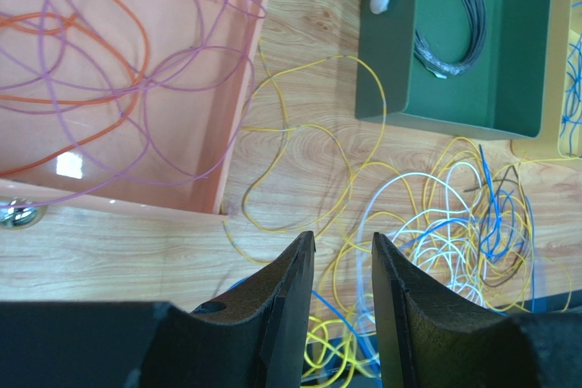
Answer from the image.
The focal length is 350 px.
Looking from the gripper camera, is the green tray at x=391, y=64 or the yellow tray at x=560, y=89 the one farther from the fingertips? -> yellow tray
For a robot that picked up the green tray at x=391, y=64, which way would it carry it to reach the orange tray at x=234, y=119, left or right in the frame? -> left
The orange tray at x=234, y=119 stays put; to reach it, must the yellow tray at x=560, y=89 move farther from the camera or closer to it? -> closer
